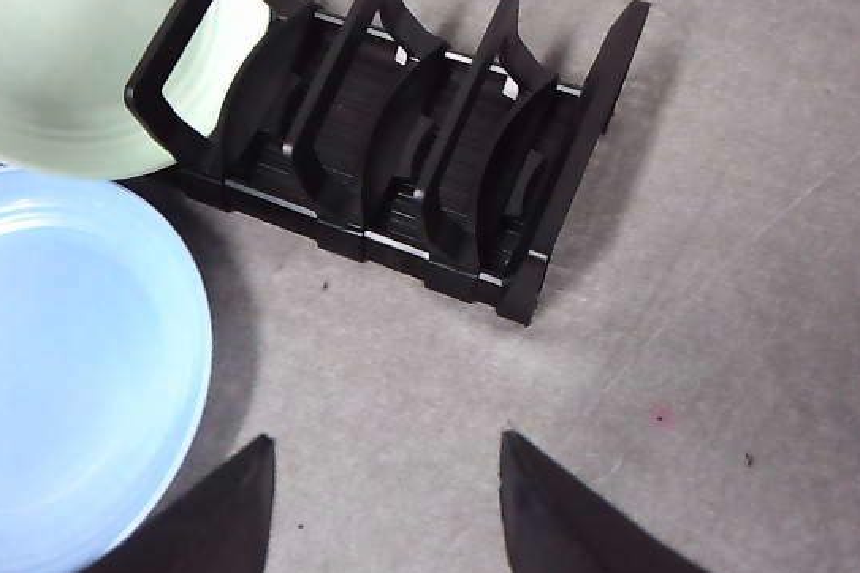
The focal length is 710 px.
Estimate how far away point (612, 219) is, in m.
0.333
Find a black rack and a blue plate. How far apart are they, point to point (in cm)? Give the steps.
Black rack: pixel (431, 162), depth ≈ 26.6 cm
Blue plate: pixel (38, 328), depth ≈ 33.9 cm
Gap across the image ≈ 19.2 cm
Depth gap = 33.9 - 26.6 = 7.3 cm
Straight-line distance = sqrt(gap across the image^2 + depth gap^2) = sqrt(19.2^2 + 7.3^2) = 20.5 cm
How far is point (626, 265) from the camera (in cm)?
32.6
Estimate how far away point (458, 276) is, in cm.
31.2
